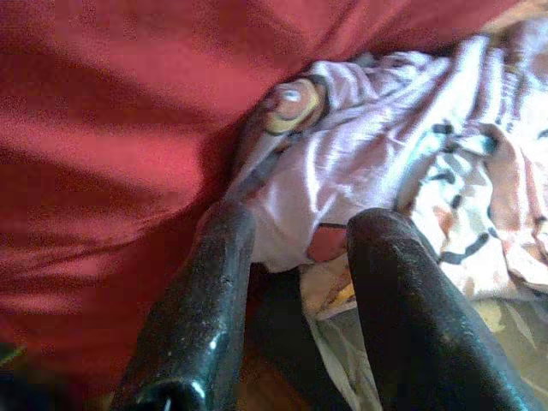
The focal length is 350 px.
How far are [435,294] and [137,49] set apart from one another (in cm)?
13.1

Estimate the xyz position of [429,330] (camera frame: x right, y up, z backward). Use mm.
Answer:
(27, -21, -59)

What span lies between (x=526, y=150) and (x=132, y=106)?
0.413 m

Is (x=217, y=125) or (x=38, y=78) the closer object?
(x=38, y=78)

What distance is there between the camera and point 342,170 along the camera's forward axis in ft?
1.084

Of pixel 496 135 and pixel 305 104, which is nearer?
pixel 305 104

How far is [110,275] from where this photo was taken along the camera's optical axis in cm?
33.0

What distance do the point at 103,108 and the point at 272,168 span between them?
0.201 m

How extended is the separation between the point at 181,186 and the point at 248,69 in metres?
0.113

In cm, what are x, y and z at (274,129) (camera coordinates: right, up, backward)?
(0.0, 6.3, -29.0)

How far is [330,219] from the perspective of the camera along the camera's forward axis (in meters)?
0.323

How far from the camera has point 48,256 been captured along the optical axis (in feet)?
0.808

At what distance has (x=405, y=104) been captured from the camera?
0.374 m

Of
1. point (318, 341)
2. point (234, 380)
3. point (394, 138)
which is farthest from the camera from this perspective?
point (318, 341)

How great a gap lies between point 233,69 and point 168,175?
0.304ft

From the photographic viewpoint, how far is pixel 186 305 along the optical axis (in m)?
0.060

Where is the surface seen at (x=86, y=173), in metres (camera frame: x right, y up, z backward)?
(-0.098, 0.017, -0.182)

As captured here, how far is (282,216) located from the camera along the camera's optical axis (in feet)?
1.045

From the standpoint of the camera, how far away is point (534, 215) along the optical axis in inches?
14.29

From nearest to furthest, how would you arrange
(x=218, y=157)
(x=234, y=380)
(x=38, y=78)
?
(x=234, y=380), (x=38, y=78), (x=218, y=157)

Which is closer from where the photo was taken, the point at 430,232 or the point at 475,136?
the point at 430,232

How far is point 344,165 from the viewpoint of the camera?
0.332 m

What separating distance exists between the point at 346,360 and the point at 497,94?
0.426 meters
